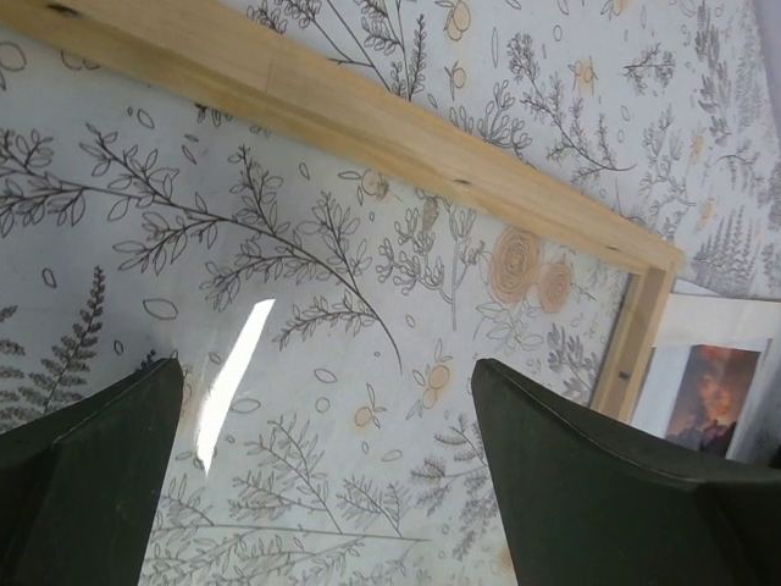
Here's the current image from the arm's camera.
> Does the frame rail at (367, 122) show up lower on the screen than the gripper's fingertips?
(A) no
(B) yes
(A)
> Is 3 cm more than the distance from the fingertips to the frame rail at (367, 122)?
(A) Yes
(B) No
(B)
